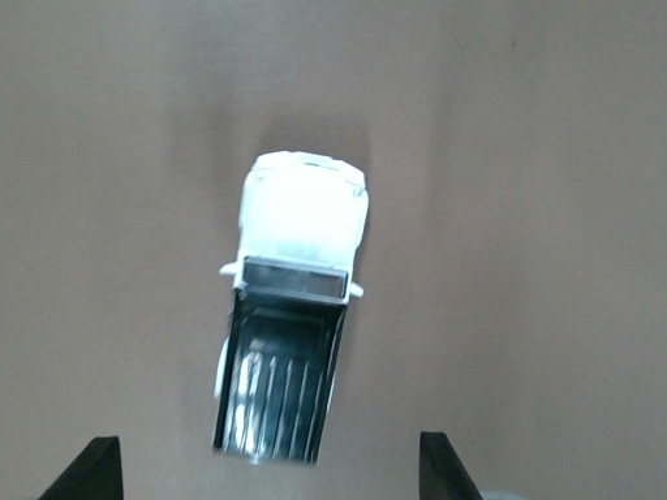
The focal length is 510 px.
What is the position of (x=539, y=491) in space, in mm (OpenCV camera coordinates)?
(109, 128, 269)

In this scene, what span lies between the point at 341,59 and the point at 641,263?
170 mm

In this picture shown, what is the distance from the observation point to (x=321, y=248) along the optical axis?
0.19m

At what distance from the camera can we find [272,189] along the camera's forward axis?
7.55 inches

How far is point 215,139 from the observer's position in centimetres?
22.0

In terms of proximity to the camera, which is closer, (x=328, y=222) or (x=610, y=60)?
(x=328, y=222)

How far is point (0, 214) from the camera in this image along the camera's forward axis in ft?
0.72

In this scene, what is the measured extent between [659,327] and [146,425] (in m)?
0.26

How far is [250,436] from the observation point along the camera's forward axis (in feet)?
0.65

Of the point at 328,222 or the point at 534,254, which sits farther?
the point at 534,254

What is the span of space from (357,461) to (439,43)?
204 millimetres

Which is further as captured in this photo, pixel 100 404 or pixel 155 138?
pixel 100 404

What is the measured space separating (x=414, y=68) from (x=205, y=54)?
9.0 cm

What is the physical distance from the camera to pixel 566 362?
0.25 metres

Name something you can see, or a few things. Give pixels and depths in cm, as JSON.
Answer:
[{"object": "white jeep toy", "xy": [287, 328], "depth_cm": 18.9}]

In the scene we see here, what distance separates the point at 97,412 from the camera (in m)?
0.24

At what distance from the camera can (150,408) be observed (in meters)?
0.24

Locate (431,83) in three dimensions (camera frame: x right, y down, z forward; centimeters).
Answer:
(4.2, -7.2, 22.2)
